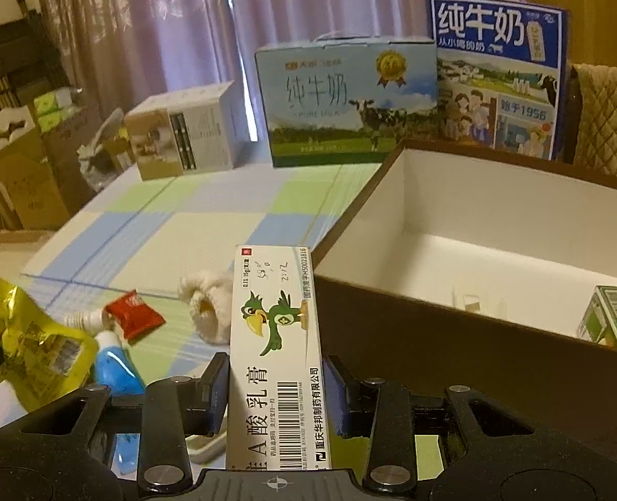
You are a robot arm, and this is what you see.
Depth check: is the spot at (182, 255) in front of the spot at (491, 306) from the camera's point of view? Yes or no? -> No
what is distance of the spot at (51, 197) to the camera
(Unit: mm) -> 1095 mm
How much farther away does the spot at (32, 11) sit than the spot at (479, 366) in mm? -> 1151 mm
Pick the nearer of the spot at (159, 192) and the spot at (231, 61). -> The spot at (159, 192)
